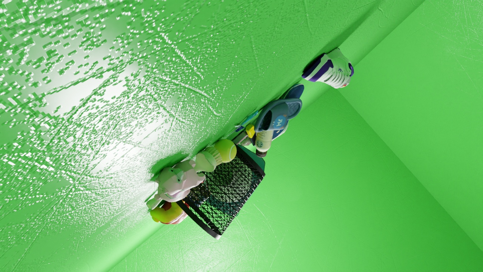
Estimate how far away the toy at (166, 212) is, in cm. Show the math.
Opposite edges: (150, 214), (186, 214)
Actual span parallel to the image plane ≈ 13.6 cm
Apparent span = 186 − 150 = 36 px
Focal length ≈ 350 px
Distance from the camera = focal length × actual span / apparent span = 350 × 13.6 / 36 = 132.2 cm
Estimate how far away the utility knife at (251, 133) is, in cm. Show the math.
Opposite edges: (249, 124), (253, 145)
Actual span parallel to the image plane ≈ 7.6 cm
Apparent span = √((253 − 249)² + (145 − 124)²) = 21 px
Distance from the camera = focal length × actual span / apparent span = 350 × 7.6 / 21 = 126.7 cm
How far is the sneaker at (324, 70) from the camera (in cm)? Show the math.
Opposite edges: (304, 79), (339, 49)
Actual span parallel to the image plane ≈ 13.8 cm
Apparent span = √((339 − 304)² + (79 − 49)²) = 46 px
Distance from the camera = focal length × actual span / apparent span = 350 × 13.8 / 46 = 105.0 cm
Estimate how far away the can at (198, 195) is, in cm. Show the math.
Opposite edges: (187, 203), (207, 186)
Actual span parallel to the image plane ≈ 9.5 cm
Apparent span = √((207 − 187)² + (203 − 186)²) = 26 px
Distance from the camera = focal length × actual span / apparent span = 350 × 9.5 / 26 = 127.9 cm
